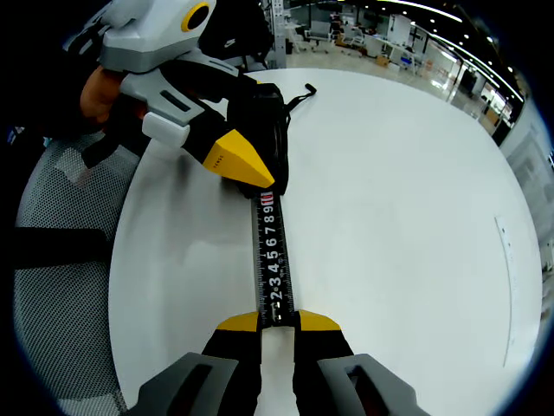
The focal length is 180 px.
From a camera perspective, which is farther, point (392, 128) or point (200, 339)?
point (392, 128)

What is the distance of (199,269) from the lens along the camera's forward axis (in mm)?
143

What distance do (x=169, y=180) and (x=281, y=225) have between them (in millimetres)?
156

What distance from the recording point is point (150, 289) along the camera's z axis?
0.444ft

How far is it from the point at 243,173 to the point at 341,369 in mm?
128

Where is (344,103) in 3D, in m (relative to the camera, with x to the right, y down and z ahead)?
(0.103, -0.187, 0.235)

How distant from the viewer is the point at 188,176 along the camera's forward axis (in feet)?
0.624

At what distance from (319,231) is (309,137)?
119mm

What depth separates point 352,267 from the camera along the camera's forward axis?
13.8 centimetres

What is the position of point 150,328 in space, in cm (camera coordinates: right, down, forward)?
(-12.1, 10.1, 11.9)

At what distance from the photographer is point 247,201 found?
0.557ft

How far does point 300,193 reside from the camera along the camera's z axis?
16.9 cm

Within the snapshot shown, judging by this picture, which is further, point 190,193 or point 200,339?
point 190,193

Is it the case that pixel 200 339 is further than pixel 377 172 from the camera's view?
No

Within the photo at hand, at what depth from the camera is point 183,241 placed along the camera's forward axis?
156 mm

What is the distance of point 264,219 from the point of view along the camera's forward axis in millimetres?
135

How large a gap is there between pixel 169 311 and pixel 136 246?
0.273 ft
